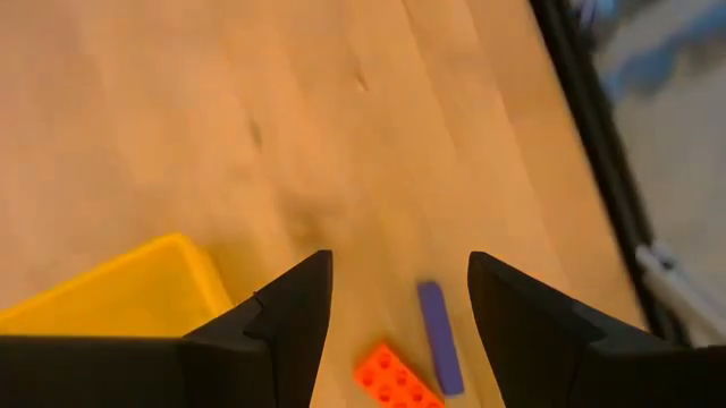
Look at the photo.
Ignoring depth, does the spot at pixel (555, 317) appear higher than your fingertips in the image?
No.
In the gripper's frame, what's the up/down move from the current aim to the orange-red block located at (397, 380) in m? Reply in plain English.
The up/down move of the end effector in its own frame that lines it up with the orange-red block located at (397, 380) is 0.147 meters down.
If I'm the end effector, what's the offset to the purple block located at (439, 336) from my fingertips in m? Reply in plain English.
In the tool frame, the purple block located at (439, 336) is offset from the fingertips by 0.041 meters to the right, 0.117 meters down and 0.115 meters forward.
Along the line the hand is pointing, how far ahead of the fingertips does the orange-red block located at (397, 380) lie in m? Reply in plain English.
Along where the gripper points, the separation between its tips and the orange-red block located at (397, 380) is 0.104 meters.
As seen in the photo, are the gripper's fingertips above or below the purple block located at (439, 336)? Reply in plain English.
The gripper's fingertips appear above the purple block located at (439, 336) in the photo.
